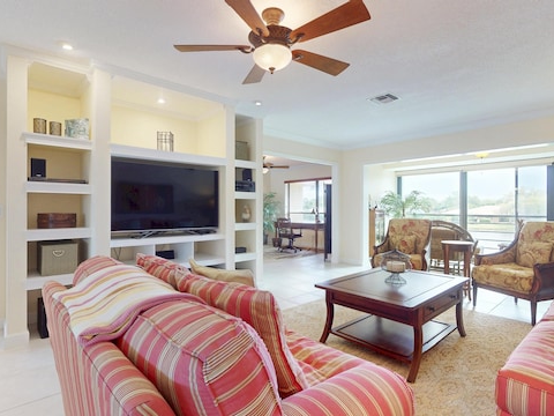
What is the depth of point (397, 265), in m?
2.776
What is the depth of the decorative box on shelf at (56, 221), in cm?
292.2
